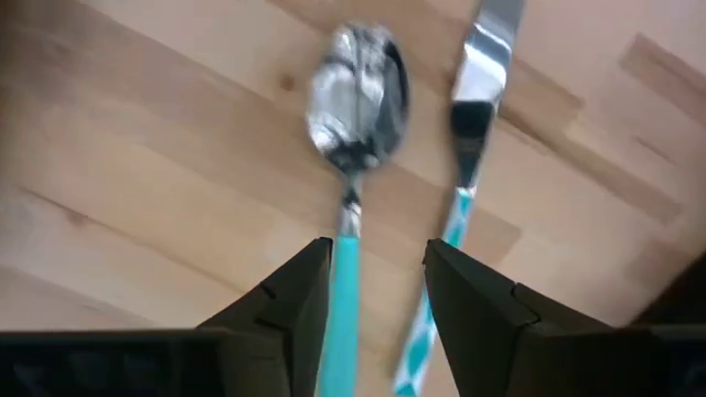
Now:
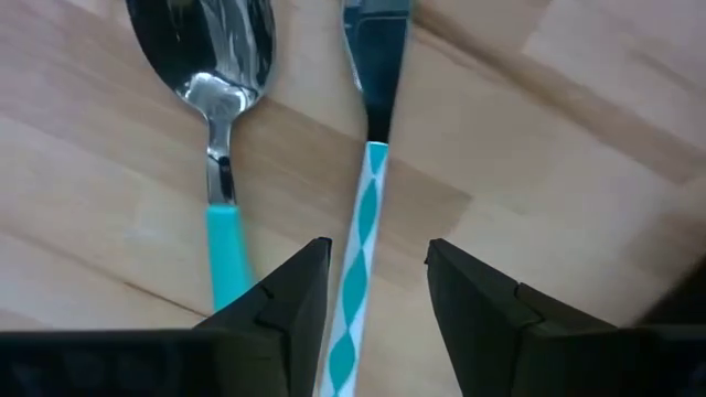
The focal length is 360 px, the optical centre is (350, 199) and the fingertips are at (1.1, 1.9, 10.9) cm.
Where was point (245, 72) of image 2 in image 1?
[378, 142]
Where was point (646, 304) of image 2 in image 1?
[637, 309]
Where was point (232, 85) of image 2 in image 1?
[366, 151]
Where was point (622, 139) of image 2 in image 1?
[627, 193]
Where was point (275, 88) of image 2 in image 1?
[397, 157]
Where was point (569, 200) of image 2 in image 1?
[587, 233]
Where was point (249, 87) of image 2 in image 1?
[379, 153]
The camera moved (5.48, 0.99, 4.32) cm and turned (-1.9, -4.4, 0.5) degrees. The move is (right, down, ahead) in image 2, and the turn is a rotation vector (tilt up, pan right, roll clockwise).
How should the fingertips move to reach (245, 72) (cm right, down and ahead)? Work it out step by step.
Same point in image 1: (378, 142)
Lens distortion: small
Without the rotation = (378, 142) rotated by (1.9, 4.4, -0.5) degrees = (406, 129)
Shift in x = 406 - 245 = 161 px
Pixels from centre = 406 - 350 = 56 px
Depth = (focal length × move right - pixels from centre × move ahead) / shift = (360 × 5.48 - 56 × 4.32) / 161 = (1972.8 - 241.92) / 161 = 1730.88 / 161 = 10.8 cm
Right of the camera = (x - centre x) × depth / focal length = (245 - 350) × 10.8 / 360 = -3.1 cm
Down from the camera = (y - centre y) × depth / focal length = (72 - 199) × 10.8 / 360 = -3.8 cm
Offset = (right, down, depth) - fingertips = (-3.1, -3.8, 10.8) - (1.1, 1.9, 10.9) = (-4.2, -5.7, -0.1) cm
Would closing now pinch that exact spot? no
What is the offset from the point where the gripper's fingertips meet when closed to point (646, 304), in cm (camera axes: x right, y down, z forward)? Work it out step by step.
Same point in image 1: (637, 309)
Lens distortion: small
Without the rotation = (637, 309) rotated by (1.9, 4.4, -0.5) degrees = (683, 300)
Shift in x = 683 - 646 = 37 px
Pixels from centre = 683 - 350 = 333 px
Depth = (focal length × move right - pixels from centre × move ahead) / shift = (360 × 5.48 - 333 × 4.32) / 37 = (1972.8 - 1438.56) / 37 = 534.24 / 37 = 14.4 cm
Right of the camera = (x - centre x) × depth / focal length = (646 - 350) × 14.4 / 360 = 11.8 cm
Down from the camera = (y - centre y) × depth / focal length = (304 - 199) × 14.4 / 360 = 4.2 cm
Offset = (right, down, depth) - fingertips = (11.8, 4.2, 14.4) - (1.1, 1.9, 10.9) = (10.7, 2.3, 3.5) cm
Would closing now pinch that exact spot? no
